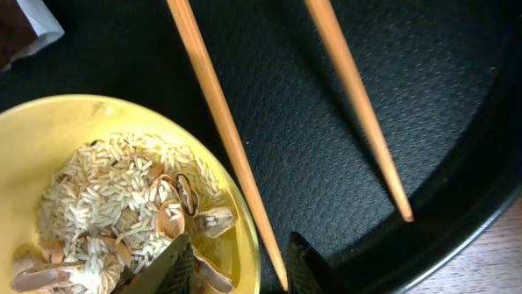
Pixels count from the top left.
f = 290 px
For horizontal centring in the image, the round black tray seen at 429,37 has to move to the left.
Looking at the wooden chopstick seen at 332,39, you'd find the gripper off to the left in this shot.
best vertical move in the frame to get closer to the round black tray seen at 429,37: up
